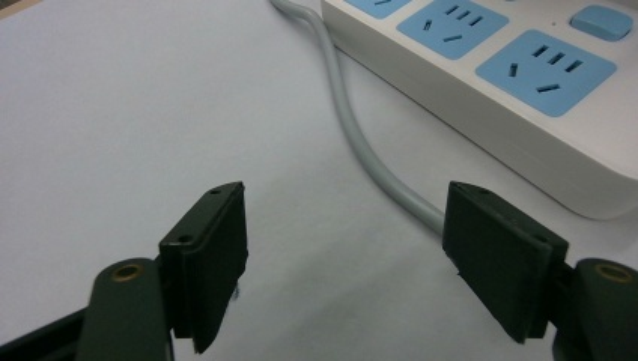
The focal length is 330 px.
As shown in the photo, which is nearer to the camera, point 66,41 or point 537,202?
point 537,202

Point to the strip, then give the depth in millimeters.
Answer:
(482,83), 120 millimeters

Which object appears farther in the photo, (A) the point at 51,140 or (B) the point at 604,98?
(A) the point at 51,140

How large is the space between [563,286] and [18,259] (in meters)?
0.21

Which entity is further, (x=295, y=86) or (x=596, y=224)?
(x=295, y=86)

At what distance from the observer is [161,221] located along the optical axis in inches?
5.93

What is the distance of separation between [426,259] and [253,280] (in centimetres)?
6.7

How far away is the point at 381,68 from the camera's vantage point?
162 millimetres

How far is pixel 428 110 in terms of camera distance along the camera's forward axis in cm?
15.6

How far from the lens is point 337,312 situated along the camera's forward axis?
0.386ft

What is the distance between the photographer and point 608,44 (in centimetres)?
11.7

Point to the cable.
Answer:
(354, 128)

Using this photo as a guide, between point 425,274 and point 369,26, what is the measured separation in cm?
11.1

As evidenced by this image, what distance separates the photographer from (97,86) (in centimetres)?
21.3

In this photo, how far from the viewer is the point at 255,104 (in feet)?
0.59

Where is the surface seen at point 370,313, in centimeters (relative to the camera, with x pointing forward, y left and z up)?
(11.5, -1.8, -4.7)

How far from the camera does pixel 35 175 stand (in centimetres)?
18.1

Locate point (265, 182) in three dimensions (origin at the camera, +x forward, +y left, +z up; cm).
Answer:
(15.1, 2.5, -0.1)

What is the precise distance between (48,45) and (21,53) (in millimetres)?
23

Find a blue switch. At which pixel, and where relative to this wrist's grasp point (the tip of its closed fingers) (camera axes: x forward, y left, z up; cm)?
(607, 21), offset (0.7, -9.7, 6.6)
